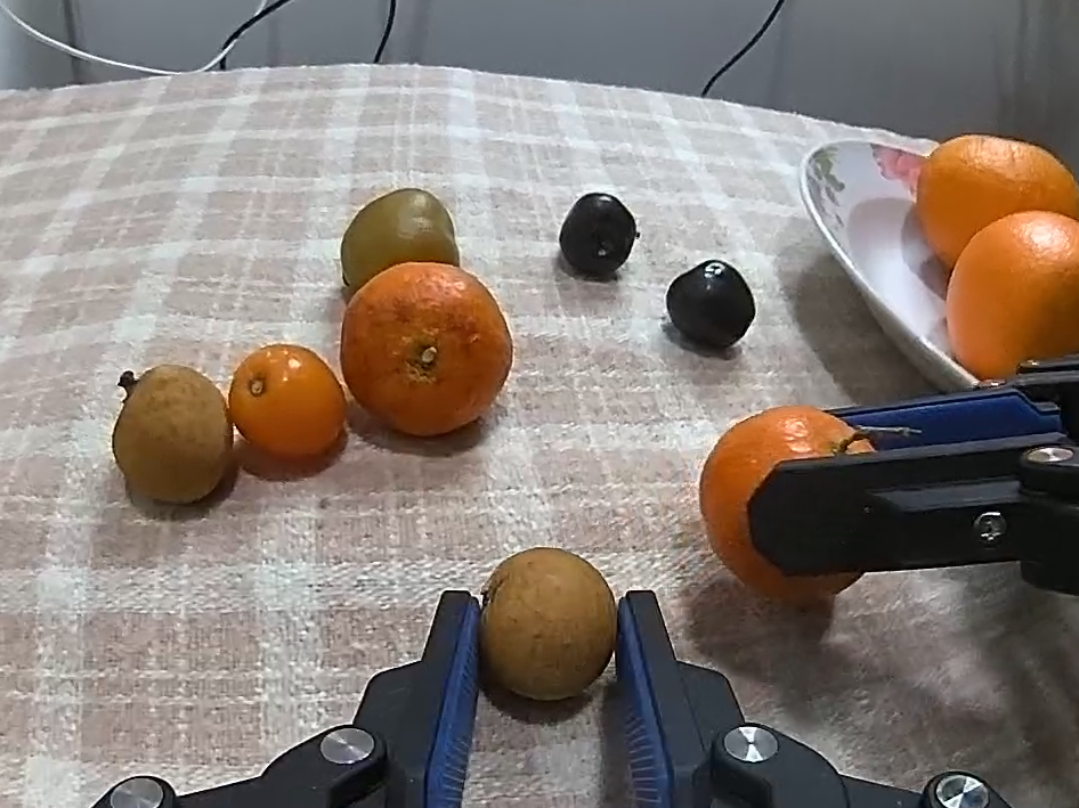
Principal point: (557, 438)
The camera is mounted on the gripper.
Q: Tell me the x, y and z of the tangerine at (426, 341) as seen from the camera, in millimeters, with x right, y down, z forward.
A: (-25, -19, 143)
